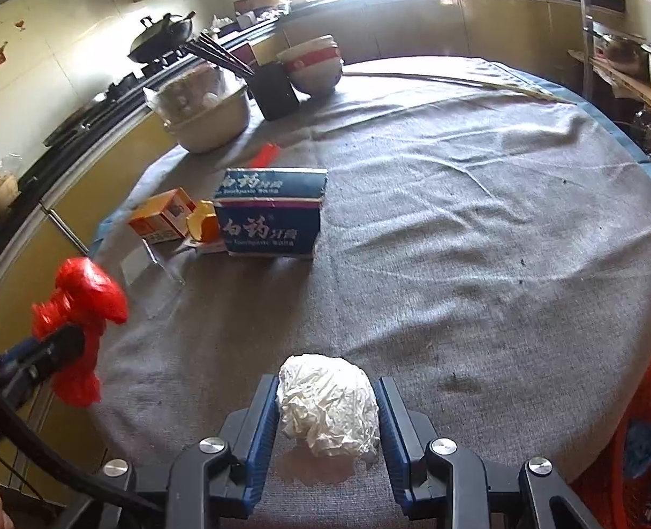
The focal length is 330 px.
Work out how far the surface at (414, 175) is from the camera's viewpoint.
A: 0.324 m
B: 0.072 m
C: 0.119 m
D: 0.196 m

A

farther from camera: the surface at (414, 400) than the surface at (313, 262)?
A: No
B: Yes

A

Depth to the surface at (277, 229), please.
A: 0.123 m
B: 0.056 m
C: 0.026 m
D: 0.267 m

D

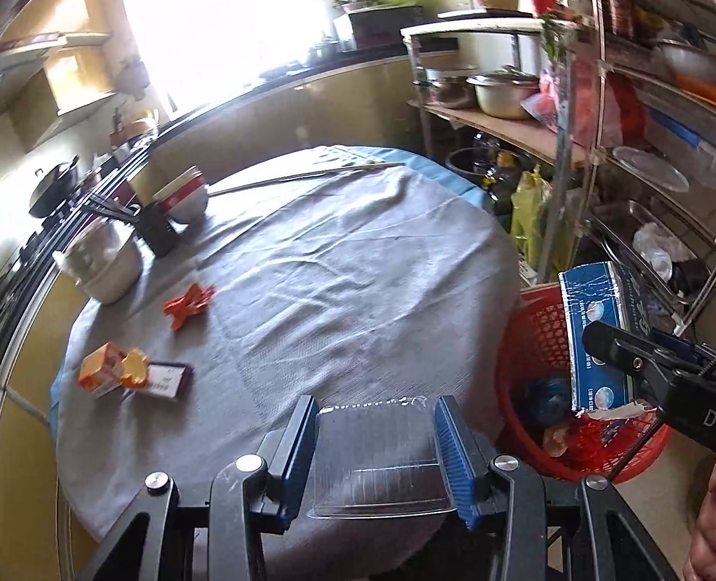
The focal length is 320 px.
Work out how far the surface at (238, 374) is from the camera's viewpoint.
A: 0.314 m
B: 1.244 m
C: 2.477 m
D: 0.625 m

A

farther from camera: the surface at (126, 311) than the surface at (184, 346)?
A: No
B: Yes

B

Depth to the surface at (213, 253), please.
A: 0.996 m
B: 0.133 m
C: 0.508 m
D: 0.260 m

C

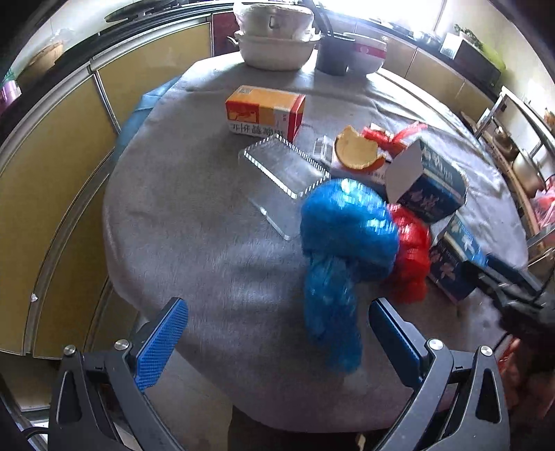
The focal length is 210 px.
Work out how far the surface at (135, 171) is from the camera's viewpoint.
A: 0.196 m
B: 0.291 m

A

Depth to the surface at (228, 232), please.
A: 0.177 m
B: 0.121 m

A

